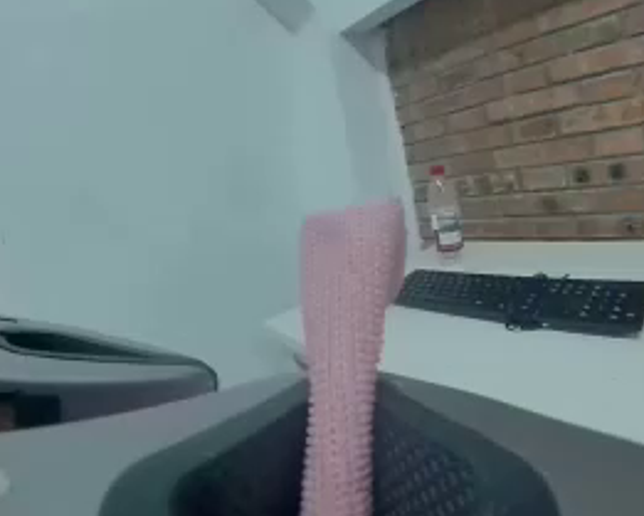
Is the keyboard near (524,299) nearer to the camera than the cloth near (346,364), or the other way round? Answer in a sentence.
The nearer one is the cloth.
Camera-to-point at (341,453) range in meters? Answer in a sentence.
The depth is 0.085 meters.
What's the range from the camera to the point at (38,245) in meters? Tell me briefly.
0.701 meters from the camera.
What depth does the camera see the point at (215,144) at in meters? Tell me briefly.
Approximately 0.890 meters.
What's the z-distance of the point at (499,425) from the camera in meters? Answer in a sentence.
That's 0.068 meters.
